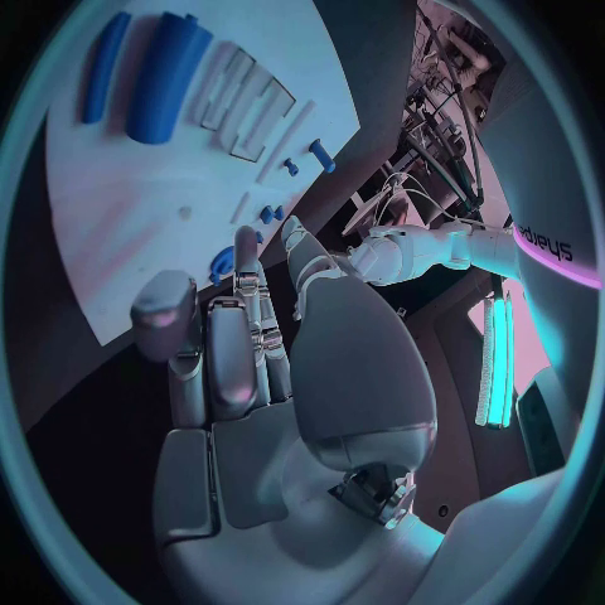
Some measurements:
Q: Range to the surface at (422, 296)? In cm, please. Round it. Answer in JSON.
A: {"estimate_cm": 276}
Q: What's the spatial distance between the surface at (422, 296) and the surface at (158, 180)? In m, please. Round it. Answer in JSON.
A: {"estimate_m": 3.67}
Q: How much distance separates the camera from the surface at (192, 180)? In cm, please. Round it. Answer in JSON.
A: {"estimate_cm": 13}
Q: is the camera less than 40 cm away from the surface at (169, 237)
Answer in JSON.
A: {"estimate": true}
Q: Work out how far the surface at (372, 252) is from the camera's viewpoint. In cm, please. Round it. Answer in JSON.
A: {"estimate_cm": 34}
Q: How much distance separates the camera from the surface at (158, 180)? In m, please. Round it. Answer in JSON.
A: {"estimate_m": 0.10}
